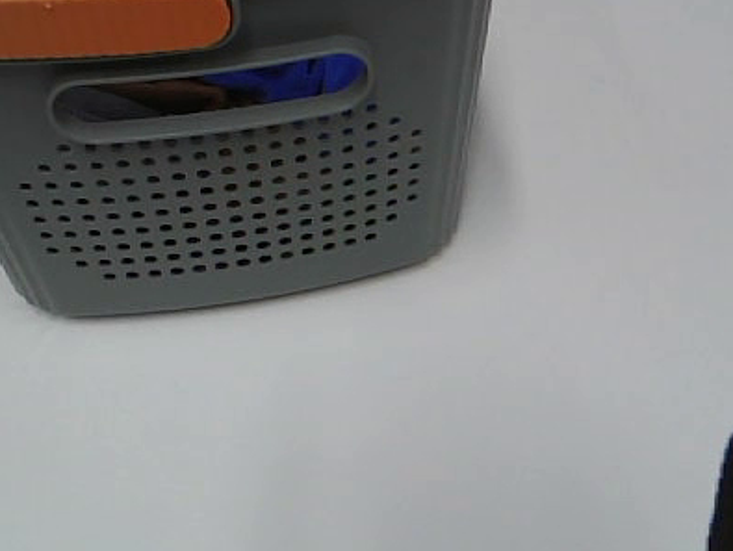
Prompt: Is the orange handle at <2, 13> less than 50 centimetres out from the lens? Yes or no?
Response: yes

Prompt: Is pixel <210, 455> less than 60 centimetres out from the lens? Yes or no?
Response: yes

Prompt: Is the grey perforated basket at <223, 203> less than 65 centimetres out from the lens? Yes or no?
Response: yes

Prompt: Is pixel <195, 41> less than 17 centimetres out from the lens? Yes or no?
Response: no

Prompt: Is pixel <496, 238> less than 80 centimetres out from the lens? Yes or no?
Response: yes

